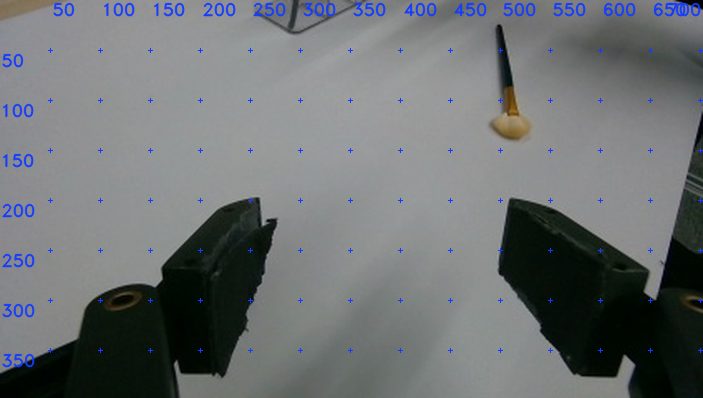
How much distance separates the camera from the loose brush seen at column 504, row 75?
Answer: 30.8 centimetres.
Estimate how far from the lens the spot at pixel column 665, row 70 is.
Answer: 34.5 centimetres.
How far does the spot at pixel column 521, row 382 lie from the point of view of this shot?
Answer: 17.2 centimetres.
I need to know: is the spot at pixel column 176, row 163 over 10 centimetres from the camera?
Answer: Yep.
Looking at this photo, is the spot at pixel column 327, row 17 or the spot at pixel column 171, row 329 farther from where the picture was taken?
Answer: The spot at pixel column 327, row 17.
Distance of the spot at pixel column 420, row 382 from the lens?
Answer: 16.8 centimetres.
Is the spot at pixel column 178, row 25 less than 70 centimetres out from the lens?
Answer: Yep.
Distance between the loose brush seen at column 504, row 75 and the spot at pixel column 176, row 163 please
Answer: 26.9 centimetres.
